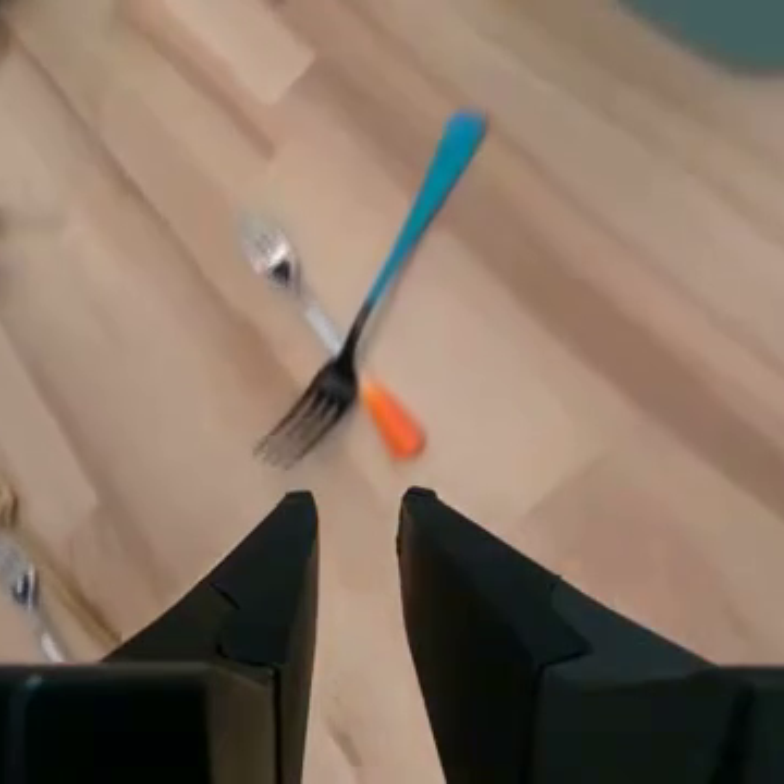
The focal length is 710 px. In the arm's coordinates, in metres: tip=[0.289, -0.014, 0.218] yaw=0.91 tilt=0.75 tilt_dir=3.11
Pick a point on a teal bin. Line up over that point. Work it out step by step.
Teal bin: pixel (754, 33)
Spot straight below the gripper: (571, 543)
Offset right in the image ≈ 0.092 m
Offset up in the image ≈ 0.212 m
Image right, in the arm's axes = (cos(yaw), sin(yaw)) = (cos(0.91), sin(0.91)) = (0.614, 0.790)
Image up, in the arm's axes = (-sin(yaw), cos(yaw)) = (-0.790, 0.614)
Move = offset right * image right + offset up * image up = 0.092 * (0.614, 0.790) + 0.212 * (-0.790, 0.614) = (-0.111, 0.203) m
Target = tip + move = (0.289, -0.014) + (-0.111, 0.203) = (0.178, 0.189) m
Length of the move = sqrt((-0.111)^2 + 0.203^2) = 0.231 m
Lined up already (within 0.02 m)? 0.231 >= 0.02, so no
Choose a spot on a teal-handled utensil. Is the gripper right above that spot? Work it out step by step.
Teal-handled utensil: pixel (325, 403)
Spot straight below the gripper: (571, 543)
Offset right in the image ≈ -0.112 m
Offset up in the image ≈ 0.070 m
Image right, in the arm's axes = (cos(yaw), sin(yaw)) = (cos(0.91), sin(0.91)) = (0.614, 0.790)
Image up, in the arm's axes = (-sin(yaw), cos(yaw)) = (-0.790, 0.614)
Move = offset right * image right + offset up * image up = -0.112 * (0.614, 0.790) + 0.070 * (-0.790, 0.614) = (-0.124, -0.045) m
Target = tip + move = (0.289, -0.014) + (-0.124, -0.045) = (0.165, -0.059) m
Length of the move = sqrt((-0.124)^2 + (-0.045)^2) = 0.132 m
Lined up (within 0.02 m)? 0.132 >= 0.02, so no
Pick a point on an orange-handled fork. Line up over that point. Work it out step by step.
Orange-handled fork: pixel (266, 247)
Spot straight below the gripper: (571, 543)
Offset right in the image ≈ -0.149 m
Offset up in the image ≈ 0.164 m
Image right, in the arm's axes = (cos(yaw), sin(yaw)) = (cos(0.91), sin(0.91)) = (0.614, 0.790)
Image up, in the arm's axes = (-sin(yaw), cos(yaw)) = (-0.790, 0.614)
Move = offset right * image right + offset up * image up = -0.149 * (0.614, 0.790) + 0.164 * (-0.790, 0.614) = (-0.221, -0.017) m
Target = tip + move = (0.289, -0.014) + (-0.221, -0.017) = (0.068, -0.031) m
Length of the move = sqrt((-0.221)^2 + (-0.017)^2) = 0.222 m
Lined up already (within 0.02 m)? 0.222 >= 0.02, so no
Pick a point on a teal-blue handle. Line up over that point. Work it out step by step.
Teal-blue handle: pixel (464, 131)
Spot straight below the gripper: (571, 543)
Offset right in the image ≈ -0.034 m
Offset up in the image ≈ 0.204 m
Image right, in the arm's axes = (cos(yaw), sin(yaw)) = (cos(0.91), sin(0.91)) = (0.614, 0.790)
Image up, in the arm's axes = (-sin(yaw), cos(yaw)) = (-0.790, 0.614)
Move = offset right * image right + offset up * image up = -0.034 * (0.614, 0.790) + 0.204 * (-0.790, 0.614) = (-0.182, 0.098) m
Target = tip + move = (0.289, -0.014) + (-0.182, 0.098) = (0.107, 0.084) m
Length of the move = sqrt((-0.182)^2 + 0.098^2) = 0.207 m
Lined up already (within 0.02 m)? 0.207 >= 0.02, so no
